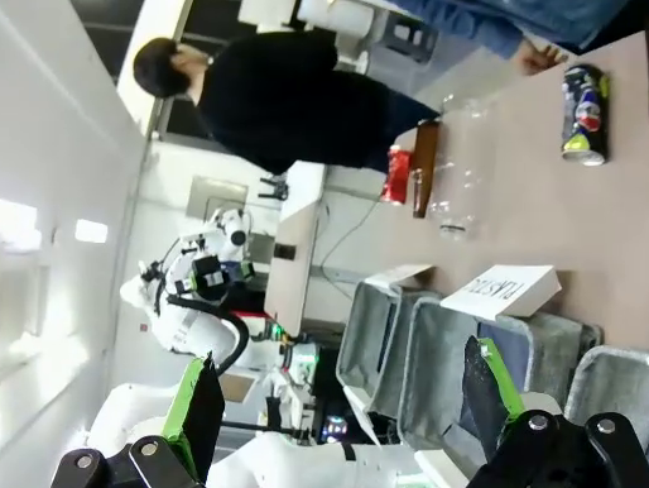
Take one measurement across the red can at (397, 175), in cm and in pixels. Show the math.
True size ≈ 12.5 cm
Edges: (393, 202), (402, 149)
Size in the image = √((402 - 393)² + (202 - 149)²) = 54 px
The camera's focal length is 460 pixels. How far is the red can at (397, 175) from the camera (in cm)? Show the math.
Distance = focal length × true size / size in the image = 460 × 12.5 / 54 = 106.5 cm
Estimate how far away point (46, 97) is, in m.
2.530
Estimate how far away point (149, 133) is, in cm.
532.6
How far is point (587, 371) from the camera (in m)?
0.323
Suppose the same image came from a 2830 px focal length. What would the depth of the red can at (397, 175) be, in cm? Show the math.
Distance = focal length × true size / size in the image = 2830 × 12.5 / 54 = 655.1 cm
